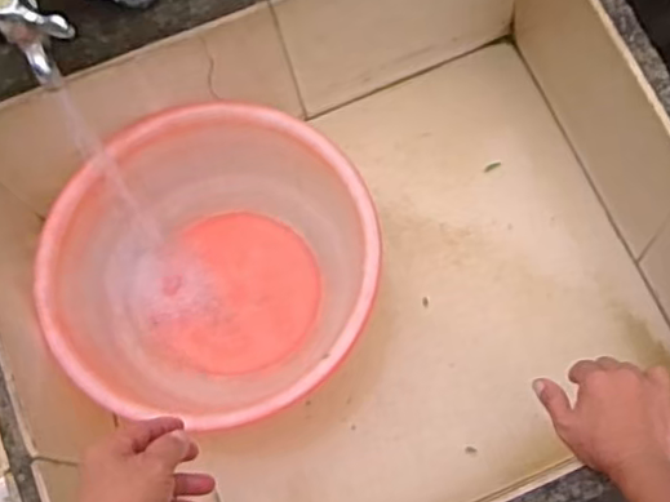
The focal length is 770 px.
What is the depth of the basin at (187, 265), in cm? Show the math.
Edge pixels: (33, 265), (382, 265)
Actual span ≈ 35.8 cm
Span in the image = 382 − 33 = 349 px
Depth = focal length × actual span / span in the image = 770 × 35.8 / 349 = 79.0 cm
